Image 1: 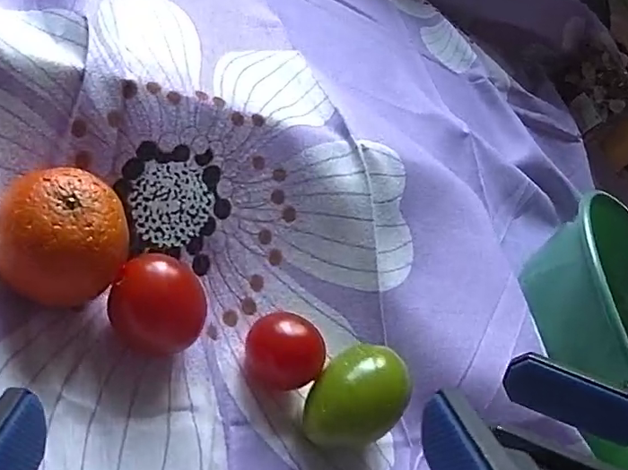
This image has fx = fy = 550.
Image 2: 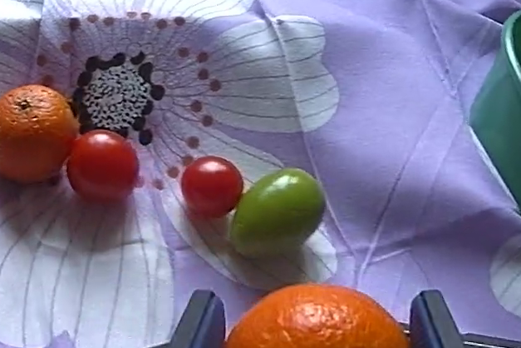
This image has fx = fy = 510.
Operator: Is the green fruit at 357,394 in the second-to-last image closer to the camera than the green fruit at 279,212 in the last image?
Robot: Yes
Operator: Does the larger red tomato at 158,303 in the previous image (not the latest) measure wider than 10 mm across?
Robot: Yes
